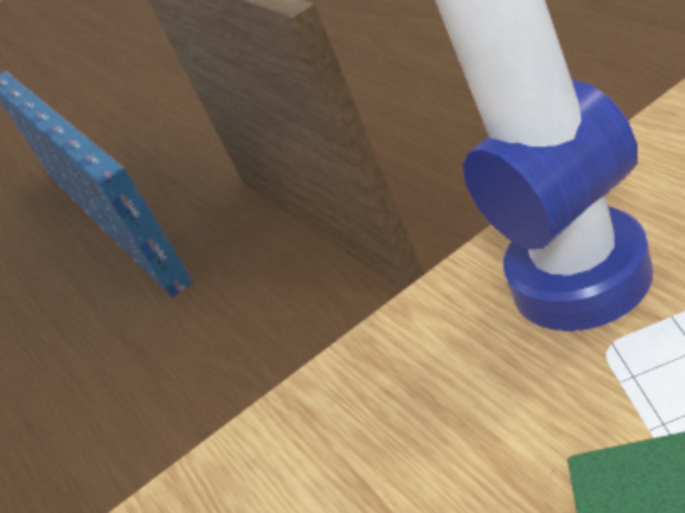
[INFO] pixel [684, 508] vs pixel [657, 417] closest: pixel [684, 508]
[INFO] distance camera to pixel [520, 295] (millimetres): 614
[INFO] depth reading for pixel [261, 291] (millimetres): 1967
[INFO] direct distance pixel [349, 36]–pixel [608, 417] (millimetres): 2357
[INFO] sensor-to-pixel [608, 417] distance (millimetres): 549
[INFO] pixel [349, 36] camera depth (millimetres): 2784
